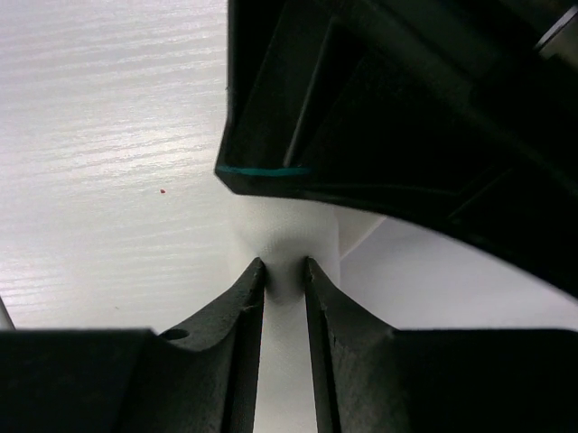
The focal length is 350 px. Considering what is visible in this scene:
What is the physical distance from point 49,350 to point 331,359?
0.054 m

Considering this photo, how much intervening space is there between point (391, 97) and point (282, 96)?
0.094 ft

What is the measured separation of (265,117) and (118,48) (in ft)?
0.272

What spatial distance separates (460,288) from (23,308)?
0.233m

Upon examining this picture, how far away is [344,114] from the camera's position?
82 mm

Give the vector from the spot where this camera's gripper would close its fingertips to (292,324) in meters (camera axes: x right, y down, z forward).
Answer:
(0.004, 0.028, 0.011)

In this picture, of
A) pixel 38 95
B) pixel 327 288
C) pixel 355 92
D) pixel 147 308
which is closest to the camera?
pixel 355 92

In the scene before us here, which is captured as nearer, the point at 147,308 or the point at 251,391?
the point at 251,391

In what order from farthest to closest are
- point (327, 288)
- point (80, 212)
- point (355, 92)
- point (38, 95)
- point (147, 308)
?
point (147, 308) → point (80, 212) → point (38, 95) → point (327, 288) → point (355, 92)

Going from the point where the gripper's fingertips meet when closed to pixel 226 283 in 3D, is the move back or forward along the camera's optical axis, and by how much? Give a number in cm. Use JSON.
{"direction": "forward", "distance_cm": 3.5}

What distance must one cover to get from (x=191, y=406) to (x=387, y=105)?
67 millimetres

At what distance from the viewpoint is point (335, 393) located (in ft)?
0.225

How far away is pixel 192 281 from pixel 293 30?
0.451 feet

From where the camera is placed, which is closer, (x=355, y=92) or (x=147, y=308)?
(x=355, y=92)

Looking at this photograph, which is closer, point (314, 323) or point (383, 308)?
point (314, 323)

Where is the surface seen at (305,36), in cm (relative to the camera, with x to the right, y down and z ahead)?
(0.4, -3.9, 7.6)

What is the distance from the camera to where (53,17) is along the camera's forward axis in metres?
0.132

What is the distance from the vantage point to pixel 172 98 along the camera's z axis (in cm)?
14.7

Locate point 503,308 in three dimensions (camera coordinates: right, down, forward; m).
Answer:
(0.126, 0.053, 0.204)

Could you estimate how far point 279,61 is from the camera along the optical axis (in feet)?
0.276

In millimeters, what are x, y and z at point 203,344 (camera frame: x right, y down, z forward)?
(-16, 24, 65)

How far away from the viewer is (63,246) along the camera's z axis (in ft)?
0.553

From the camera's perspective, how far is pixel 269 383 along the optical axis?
0.567 feet

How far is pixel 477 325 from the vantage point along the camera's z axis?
0.207 m

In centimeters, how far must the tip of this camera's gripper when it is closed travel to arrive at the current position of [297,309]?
2.3

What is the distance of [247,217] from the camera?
14.3 cm

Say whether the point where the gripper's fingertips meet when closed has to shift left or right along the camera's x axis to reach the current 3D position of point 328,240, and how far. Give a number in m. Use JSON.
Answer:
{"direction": "right", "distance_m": 0.019}
